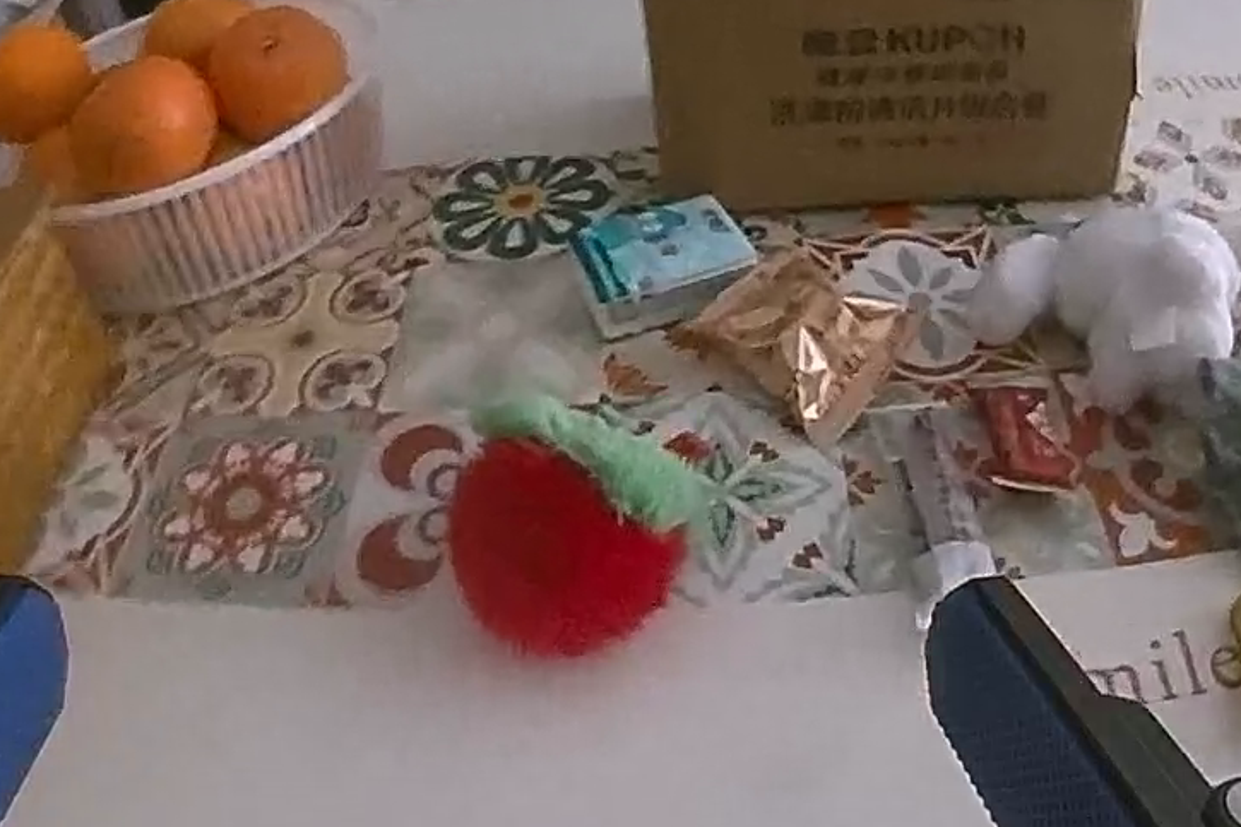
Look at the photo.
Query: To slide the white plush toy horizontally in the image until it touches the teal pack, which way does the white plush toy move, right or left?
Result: Left
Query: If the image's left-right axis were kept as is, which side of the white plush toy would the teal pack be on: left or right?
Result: Left
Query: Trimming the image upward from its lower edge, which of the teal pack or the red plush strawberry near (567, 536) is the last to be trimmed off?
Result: The teal pack
